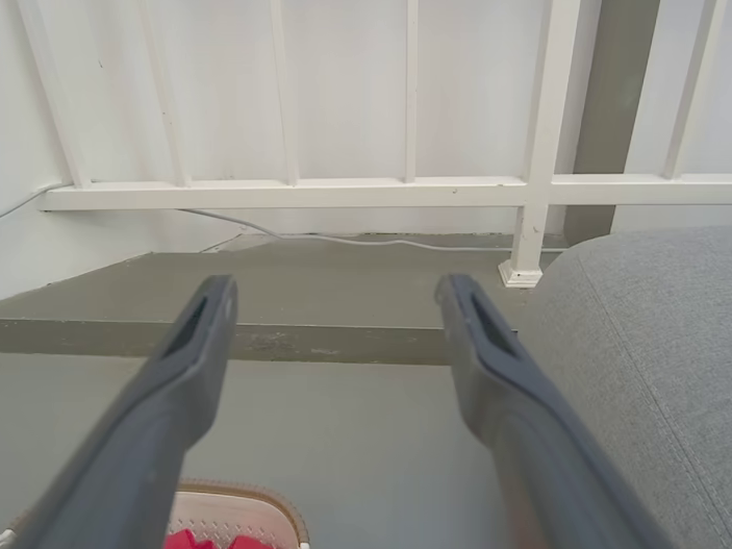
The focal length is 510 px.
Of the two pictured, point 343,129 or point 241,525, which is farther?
point 343,129

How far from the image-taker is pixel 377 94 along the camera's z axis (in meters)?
0.991

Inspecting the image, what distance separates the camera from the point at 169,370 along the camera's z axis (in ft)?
0.258

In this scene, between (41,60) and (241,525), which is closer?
(241,525)

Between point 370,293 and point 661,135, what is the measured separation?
59.1cm

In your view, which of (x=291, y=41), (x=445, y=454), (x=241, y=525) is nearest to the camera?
(x=241, y=525)

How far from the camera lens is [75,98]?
83.2cm

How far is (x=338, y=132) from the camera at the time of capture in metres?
1.036

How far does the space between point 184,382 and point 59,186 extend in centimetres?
96.5

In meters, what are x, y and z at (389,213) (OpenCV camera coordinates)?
(0.050, -0.128, 1.068)

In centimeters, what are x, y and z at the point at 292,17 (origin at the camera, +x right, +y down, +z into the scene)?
(-13.7, -48.1, 92.3)

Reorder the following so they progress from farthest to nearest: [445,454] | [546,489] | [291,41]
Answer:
[291,41], [445,454], [546,489]

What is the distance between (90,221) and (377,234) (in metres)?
0.574

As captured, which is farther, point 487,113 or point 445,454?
point 487,113

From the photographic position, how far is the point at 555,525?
2.65 inches

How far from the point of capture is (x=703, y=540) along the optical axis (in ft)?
0.886

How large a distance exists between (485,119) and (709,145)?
376 mm

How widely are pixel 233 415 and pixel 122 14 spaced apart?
0.705 meters

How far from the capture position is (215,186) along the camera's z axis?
847 millimetres

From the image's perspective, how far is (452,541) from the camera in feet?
1.927

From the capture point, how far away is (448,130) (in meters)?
1.019

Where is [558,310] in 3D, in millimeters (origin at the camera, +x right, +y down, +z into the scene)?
(171, 32, 476)

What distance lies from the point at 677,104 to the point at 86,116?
1.036 meters
